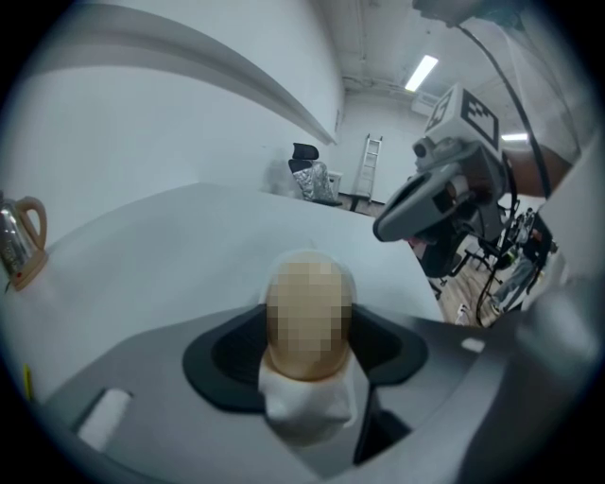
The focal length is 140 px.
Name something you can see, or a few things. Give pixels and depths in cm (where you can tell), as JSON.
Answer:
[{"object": "dish", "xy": [307, 409]}, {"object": "soap", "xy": [307, 316], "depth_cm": 8.1}]

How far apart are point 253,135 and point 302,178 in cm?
51.7

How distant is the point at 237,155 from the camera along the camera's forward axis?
83.9 centimetres

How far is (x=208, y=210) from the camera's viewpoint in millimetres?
343

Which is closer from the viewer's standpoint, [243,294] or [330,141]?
[243,294]

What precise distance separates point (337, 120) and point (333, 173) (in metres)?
1.874

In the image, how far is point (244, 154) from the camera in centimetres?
89.0

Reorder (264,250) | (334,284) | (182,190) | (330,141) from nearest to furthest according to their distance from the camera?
(334,284) → (264,250) → (182,190) → (330,141)

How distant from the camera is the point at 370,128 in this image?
9.393ft

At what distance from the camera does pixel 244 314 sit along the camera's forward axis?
0.070 metres

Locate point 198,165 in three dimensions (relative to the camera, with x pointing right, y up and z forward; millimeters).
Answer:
(-550, 380, 611)

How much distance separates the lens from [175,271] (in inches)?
6.26

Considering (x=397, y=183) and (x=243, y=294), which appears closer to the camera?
(x=243, y=294)

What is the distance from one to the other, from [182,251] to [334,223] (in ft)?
1.082

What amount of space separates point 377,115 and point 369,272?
4.311 metres

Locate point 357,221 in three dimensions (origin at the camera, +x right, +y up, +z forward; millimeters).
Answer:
(157, 46, 394)

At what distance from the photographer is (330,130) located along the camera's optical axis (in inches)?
88.50

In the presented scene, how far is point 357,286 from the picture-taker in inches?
7.34
